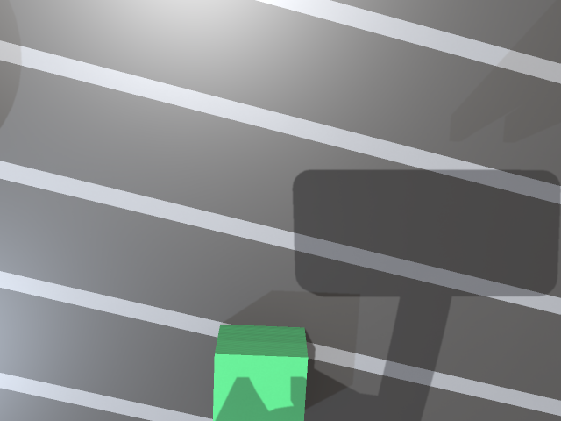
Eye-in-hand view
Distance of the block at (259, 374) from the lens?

10.4 inches

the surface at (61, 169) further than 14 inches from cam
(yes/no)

no

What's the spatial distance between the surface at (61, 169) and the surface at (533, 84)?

7.6 inches

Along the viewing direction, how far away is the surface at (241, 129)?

10.5 inches

